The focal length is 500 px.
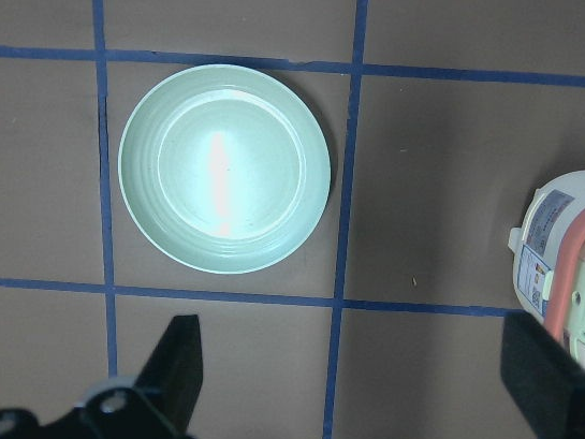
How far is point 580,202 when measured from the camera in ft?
1.25

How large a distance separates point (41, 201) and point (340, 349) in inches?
13.45

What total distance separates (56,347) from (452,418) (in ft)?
1.41

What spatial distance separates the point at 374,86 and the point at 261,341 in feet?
0.94

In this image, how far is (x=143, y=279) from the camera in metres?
0.52

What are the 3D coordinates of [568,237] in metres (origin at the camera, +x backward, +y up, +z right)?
(-0.347, -0.013, 0.196)

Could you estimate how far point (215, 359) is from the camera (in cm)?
53.6

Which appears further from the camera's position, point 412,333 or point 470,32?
point 412,333

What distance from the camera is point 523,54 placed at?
1.483 feet

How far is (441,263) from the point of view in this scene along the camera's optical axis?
1.636ft

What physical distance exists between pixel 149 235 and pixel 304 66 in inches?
8.78

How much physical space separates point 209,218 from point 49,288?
0.617ft

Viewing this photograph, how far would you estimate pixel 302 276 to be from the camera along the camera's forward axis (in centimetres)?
51.1

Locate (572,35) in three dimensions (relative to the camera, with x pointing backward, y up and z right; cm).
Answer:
(-44.6, 17.1, 26.0)

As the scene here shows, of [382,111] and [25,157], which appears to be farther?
[25,157]

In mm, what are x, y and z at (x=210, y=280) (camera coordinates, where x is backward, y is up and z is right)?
(-518, -63, -84)

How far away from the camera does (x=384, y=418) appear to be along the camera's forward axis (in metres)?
0.54

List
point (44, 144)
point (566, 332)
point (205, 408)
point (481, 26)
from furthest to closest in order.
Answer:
point (205, 408), point (44, 144), point (481, 26), point (566, 332)

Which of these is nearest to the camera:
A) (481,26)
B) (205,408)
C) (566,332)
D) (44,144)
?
(566,332)

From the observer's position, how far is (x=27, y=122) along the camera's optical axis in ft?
1.62

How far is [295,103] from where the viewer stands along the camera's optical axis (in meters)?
0.47

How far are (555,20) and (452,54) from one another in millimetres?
98
